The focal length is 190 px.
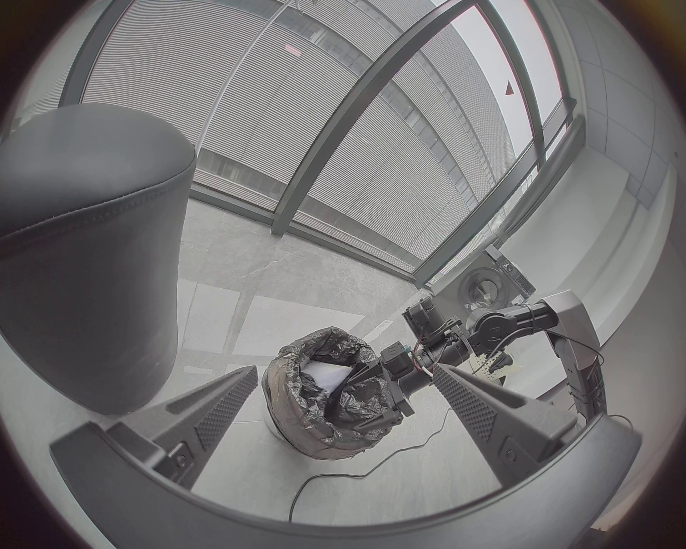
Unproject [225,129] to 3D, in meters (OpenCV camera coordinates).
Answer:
(-0.527, -0.654, 0.604)

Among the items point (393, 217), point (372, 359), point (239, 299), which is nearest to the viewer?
point (372, 359)

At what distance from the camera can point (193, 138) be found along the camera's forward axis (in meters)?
0.572

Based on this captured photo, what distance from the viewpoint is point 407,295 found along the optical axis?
5.000 ft

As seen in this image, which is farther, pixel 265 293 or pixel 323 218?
pixel 323 218

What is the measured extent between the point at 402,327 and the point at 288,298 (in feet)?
2.402

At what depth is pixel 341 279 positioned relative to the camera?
1.051 m

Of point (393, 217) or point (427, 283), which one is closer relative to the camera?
point (393, 217)

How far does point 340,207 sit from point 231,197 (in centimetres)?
61.6

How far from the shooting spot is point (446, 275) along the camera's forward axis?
1.836 metres

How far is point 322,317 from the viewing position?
2.464ft

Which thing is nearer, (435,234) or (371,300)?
(371,300)

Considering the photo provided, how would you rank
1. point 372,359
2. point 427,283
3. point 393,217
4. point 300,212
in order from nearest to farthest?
point 372,359 → point 300,212 → point 393,217 → point 427,283

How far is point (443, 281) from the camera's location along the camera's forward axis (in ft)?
6.023

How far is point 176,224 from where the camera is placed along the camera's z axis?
0.137 m

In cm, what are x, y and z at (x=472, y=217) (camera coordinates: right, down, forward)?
(120.1, -54.2, 146.8)

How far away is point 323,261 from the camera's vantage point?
106.3 cm

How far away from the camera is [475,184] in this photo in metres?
1.237

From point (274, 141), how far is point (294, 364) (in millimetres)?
924

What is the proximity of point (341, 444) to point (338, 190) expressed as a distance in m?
1.074

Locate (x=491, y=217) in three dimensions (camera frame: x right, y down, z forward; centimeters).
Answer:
(133.7, -52.3, 135.7)

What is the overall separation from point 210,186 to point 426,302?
1046 millimetres

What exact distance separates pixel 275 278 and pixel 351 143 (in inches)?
29.89
